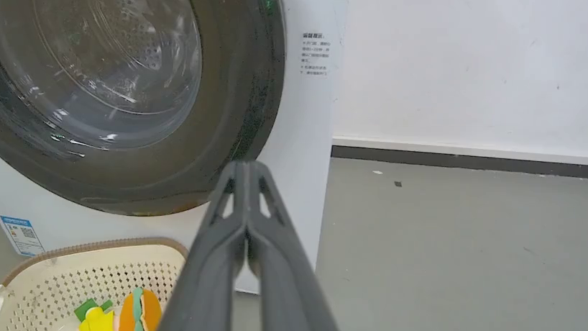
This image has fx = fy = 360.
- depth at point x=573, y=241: 861 mm.
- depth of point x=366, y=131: 1024 mm.
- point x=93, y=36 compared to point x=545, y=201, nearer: Point x=93, y=36.
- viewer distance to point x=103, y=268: 571 mm.
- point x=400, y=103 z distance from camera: 970 mm.
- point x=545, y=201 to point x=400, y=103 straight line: 434 mm.
